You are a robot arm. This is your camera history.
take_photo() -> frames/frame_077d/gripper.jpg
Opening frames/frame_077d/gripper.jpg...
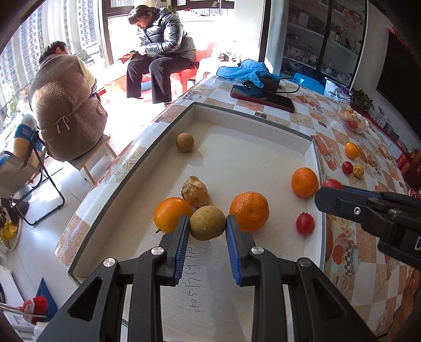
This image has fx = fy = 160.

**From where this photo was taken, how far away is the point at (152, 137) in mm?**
233 mm

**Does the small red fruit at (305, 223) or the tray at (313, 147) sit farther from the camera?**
The tray

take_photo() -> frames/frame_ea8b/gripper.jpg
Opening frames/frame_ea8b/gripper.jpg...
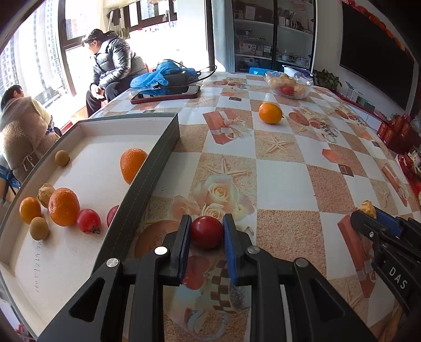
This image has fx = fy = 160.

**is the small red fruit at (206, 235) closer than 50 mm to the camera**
No

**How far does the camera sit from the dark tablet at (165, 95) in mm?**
317 mm

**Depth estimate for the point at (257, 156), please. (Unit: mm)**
179 mm

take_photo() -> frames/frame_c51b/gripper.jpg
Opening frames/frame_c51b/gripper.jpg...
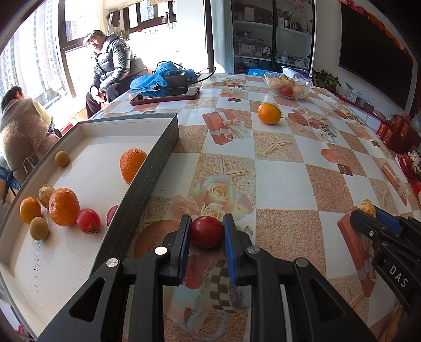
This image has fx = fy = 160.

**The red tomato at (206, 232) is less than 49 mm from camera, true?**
No

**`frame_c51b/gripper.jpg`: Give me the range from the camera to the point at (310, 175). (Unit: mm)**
158 mm

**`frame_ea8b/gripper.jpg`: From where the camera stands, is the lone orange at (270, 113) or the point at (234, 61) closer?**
The lone orange at (270, 113)

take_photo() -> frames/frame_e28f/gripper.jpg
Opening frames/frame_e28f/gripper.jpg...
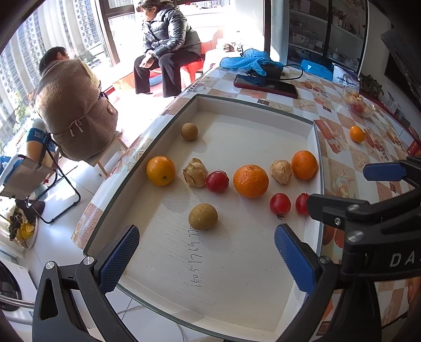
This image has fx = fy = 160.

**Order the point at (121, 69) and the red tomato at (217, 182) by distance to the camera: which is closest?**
The red tomato at (217, 182)

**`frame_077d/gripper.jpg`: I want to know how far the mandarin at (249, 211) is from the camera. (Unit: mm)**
135 mm

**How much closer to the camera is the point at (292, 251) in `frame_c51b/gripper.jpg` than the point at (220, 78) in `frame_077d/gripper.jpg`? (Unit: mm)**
308 mm

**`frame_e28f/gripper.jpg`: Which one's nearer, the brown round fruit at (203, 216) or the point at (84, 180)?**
The brown round fruit at (203, 216)

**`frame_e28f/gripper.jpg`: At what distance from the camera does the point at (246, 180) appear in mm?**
153 mm

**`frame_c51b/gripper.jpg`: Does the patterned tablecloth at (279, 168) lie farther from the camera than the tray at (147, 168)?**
Yes

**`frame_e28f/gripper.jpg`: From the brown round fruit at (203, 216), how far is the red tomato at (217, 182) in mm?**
42 mm

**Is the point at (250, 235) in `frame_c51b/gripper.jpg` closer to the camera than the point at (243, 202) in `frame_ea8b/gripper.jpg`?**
Yes

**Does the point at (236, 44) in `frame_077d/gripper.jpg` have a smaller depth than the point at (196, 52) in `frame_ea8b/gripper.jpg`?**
Yes

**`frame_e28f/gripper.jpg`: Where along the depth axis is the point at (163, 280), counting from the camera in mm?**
132 mm

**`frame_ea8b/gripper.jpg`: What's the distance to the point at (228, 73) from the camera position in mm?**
478 mm

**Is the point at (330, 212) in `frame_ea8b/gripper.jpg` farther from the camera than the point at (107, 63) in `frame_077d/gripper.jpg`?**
No

